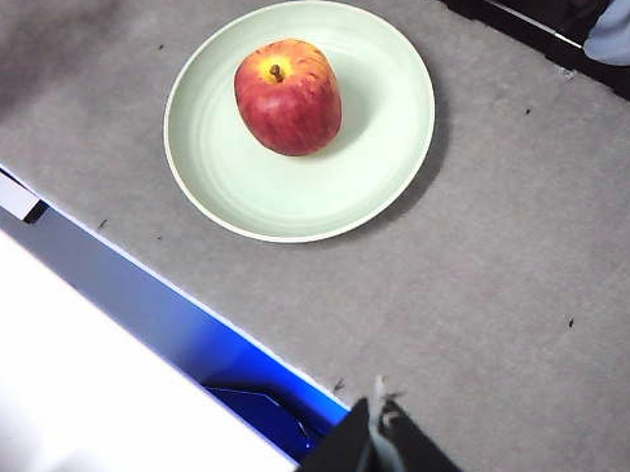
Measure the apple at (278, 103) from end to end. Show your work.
True size ≈ 6.7 cm
Edges: (244, 121), (334, 76)
Size in pixels = √((334 - 244)² + (121 - 76)²) = 101 px
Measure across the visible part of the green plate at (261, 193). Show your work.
True size ≈ 19.7 cm
Edges: (164, 120), (434, 120)
Size in pixels = 434 - 164 = 270 px
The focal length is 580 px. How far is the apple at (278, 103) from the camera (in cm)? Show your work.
Depth = focal length × true size / size in pixels = 580 × 6.7 / 101 = 38.5 cm
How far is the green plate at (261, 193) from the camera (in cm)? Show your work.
Depth = focal length × true size / size in pixels = 580 × 19.7 / 270 = 42.3 cm
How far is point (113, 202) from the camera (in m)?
0.441
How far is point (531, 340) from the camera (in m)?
0.394
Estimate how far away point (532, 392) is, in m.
0.384
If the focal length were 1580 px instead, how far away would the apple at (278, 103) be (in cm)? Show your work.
Depth = focal length × true size / size in pixels = 1580 × 6.7 / 101 = 104.8 cm
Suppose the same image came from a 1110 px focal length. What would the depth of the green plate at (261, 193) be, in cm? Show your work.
Depth = focal length × true size / size in pixels = 1110 × 19.7 / 270 = 81.0 cm
